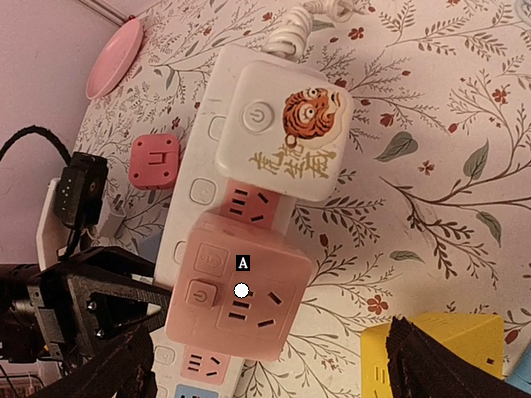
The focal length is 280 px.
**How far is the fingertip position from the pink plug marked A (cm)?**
3 cm.

